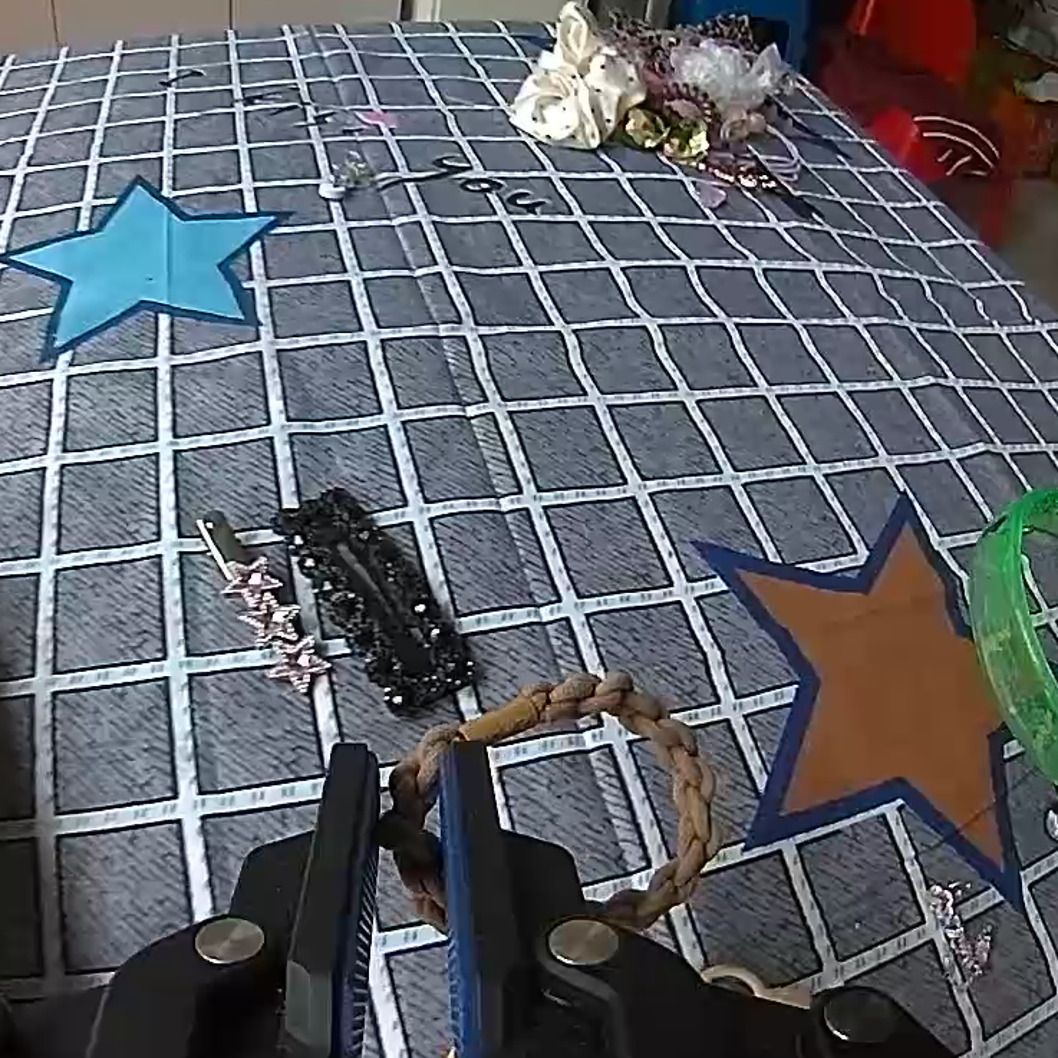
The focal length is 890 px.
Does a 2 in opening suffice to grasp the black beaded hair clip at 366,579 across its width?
Yes
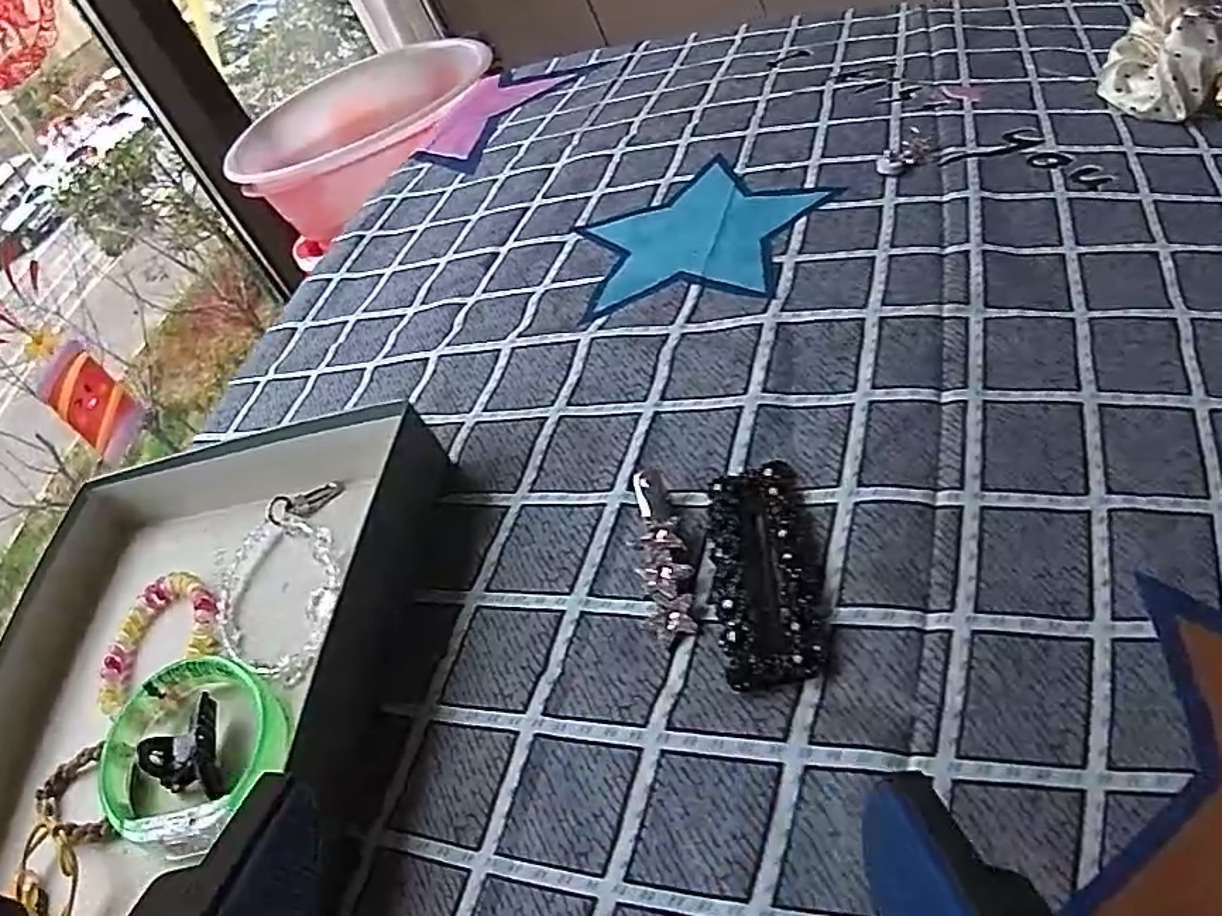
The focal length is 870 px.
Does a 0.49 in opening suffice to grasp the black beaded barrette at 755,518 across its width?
No
